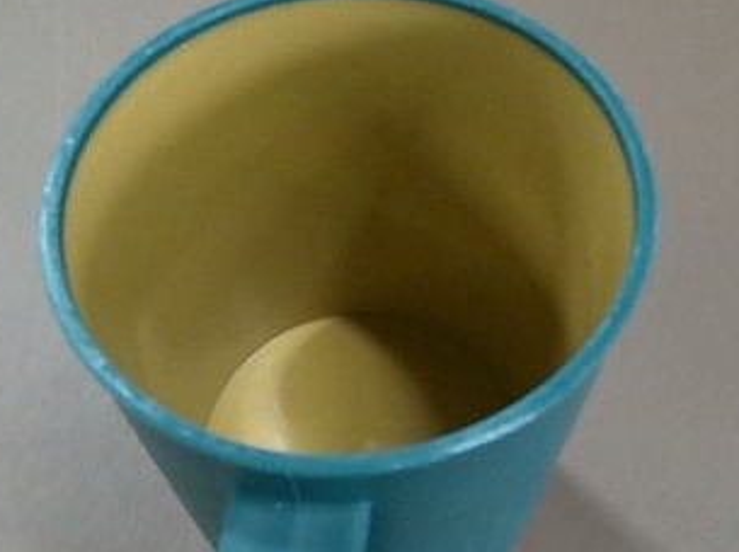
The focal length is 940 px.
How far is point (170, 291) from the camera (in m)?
0.167
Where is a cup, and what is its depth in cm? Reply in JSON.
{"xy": [347, 223], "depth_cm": 18.3}
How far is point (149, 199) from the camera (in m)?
0.150
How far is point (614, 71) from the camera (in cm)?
29.4
